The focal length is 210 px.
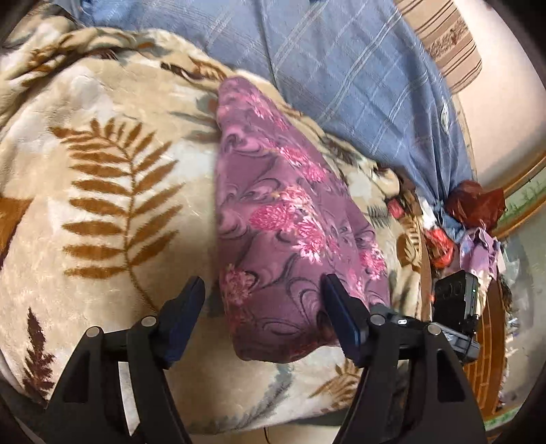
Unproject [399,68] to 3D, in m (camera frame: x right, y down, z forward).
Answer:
(0.330, -0.375, 0.320)

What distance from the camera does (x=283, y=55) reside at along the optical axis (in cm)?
30.0

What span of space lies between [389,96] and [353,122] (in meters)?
0.135

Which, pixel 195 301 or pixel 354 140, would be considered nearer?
pixel 195 301

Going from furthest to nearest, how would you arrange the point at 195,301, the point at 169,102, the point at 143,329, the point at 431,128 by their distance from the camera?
the point at 431,128
the point at 169,102
the point at 195,301
the point at 143,329

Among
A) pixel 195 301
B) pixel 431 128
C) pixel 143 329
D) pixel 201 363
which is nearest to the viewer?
pixel 143 329

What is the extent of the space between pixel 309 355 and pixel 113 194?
0.768 feet

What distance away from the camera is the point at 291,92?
35.3 centimetres

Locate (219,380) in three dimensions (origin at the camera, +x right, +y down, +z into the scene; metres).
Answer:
(-0.034, 0.122, 0.126)

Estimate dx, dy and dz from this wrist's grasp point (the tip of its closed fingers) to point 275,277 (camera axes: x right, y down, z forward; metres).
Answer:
(0.006, -0.008, -0.029)

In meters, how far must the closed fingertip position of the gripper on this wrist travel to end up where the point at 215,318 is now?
0.054

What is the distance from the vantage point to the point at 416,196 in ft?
1.666

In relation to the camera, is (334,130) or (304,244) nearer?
(304,244)

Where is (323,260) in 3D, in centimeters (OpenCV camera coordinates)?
(3.4, 2.1, 11.4)

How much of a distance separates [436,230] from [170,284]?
777 millimetres

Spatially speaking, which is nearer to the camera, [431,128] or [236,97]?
[236,97]

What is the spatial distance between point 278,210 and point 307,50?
1.244 ft

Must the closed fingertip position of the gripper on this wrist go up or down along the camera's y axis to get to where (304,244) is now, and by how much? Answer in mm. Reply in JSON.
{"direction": "up", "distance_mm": 23}

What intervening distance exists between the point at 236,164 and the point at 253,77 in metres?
0.281

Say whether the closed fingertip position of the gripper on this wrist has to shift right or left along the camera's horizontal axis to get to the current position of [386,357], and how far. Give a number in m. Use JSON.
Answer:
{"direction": "right", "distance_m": 0.042}

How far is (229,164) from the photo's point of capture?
15.0 cm

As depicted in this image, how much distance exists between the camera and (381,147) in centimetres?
44.8

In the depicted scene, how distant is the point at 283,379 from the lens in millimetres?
157

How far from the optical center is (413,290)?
0.339m

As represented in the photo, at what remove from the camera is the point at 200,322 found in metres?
0.136

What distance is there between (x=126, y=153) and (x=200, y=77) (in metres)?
0.196

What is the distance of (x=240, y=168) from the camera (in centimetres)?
14.5
